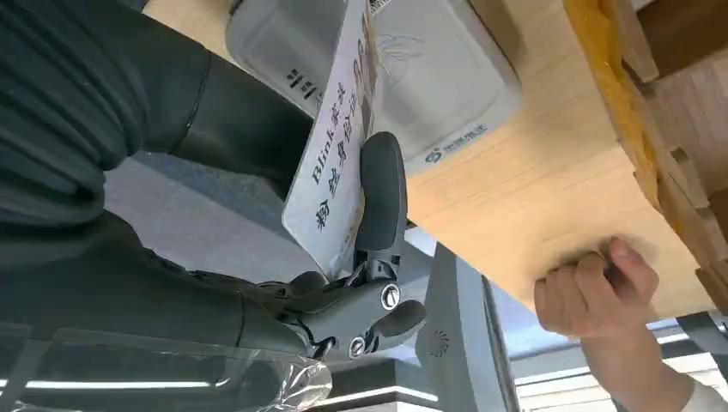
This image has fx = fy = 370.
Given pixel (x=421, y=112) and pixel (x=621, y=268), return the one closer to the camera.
pixel (x=421, y=112)
